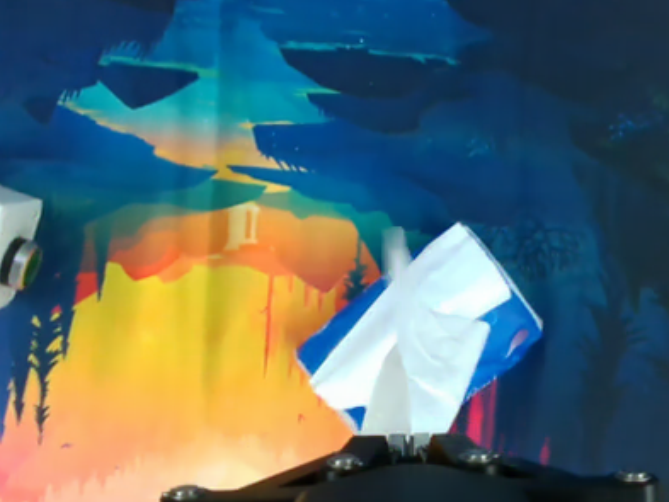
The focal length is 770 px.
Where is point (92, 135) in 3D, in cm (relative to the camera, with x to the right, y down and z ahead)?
(-15.2, -7.3, 50.8)

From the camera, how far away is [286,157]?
1.711ft

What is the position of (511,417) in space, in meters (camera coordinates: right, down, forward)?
(0.129, 0.122, 0.550)

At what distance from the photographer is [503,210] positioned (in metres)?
0.54

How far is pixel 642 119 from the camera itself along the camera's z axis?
539 mm

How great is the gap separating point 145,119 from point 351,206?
143 millimetres

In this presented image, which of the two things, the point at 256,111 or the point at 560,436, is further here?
the point at 560,436

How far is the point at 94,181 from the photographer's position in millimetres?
512

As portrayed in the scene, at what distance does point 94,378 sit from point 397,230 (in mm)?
223

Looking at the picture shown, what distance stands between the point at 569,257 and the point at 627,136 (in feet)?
0.32

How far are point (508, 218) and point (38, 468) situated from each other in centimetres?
35.8

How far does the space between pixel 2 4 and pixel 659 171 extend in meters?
0.45

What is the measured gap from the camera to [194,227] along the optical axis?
20.56 inches

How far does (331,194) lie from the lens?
527mm

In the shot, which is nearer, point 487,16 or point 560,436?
point 487,16

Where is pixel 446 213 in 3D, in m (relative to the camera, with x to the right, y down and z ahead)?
(0.078, -0.026, 0.532)

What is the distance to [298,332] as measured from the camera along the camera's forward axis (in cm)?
53.6

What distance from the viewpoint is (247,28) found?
1.669 ft

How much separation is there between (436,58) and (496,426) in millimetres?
265

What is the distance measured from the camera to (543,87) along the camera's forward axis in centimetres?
53.3

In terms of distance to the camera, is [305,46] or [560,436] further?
[560,436]
